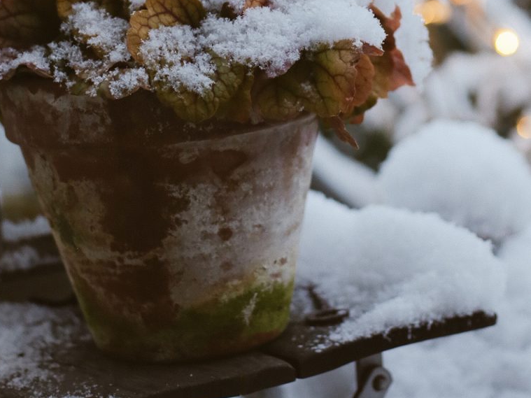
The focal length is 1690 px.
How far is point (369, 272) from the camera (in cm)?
117.9
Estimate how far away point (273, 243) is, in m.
1.065
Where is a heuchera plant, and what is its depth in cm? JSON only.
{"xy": [154, 55], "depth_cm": 97.9}
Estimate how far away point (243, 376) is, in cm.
101.7
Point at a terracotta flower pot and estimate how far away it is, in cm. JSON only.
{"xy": [166, 219], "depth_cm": 102.3}
